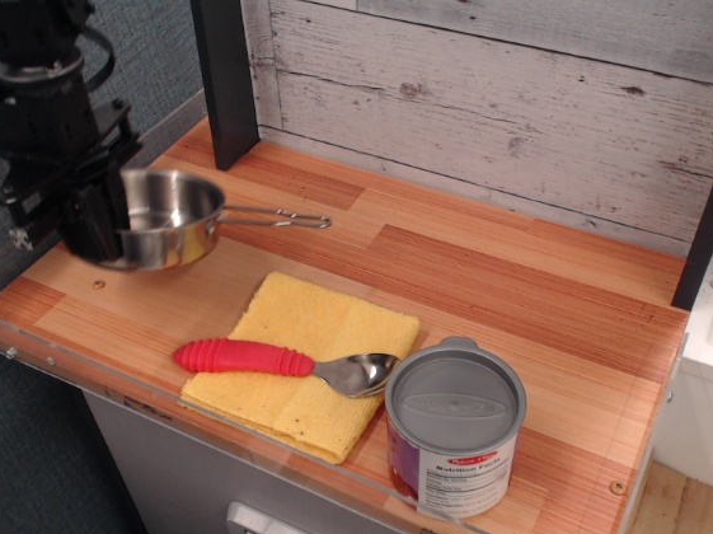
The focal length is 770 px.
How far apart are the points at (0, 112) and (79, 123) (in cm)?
3.6
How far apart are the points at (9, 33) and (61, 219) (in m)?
0.09
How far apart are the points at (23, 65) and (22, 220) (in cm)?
7.0
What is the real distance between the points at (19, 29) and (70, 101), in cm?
3.9
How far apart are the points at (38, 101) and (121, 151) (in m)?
0.07
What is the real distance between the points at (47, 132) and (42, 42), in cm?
4.3
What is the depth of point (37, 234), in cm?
37.2
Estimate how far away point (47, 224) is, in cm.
37.7
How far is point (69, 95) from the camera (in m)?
0.37
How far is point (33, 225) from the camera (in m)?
0.37
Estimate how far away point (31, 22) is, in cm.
33.7
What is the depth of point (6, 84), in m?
0.35
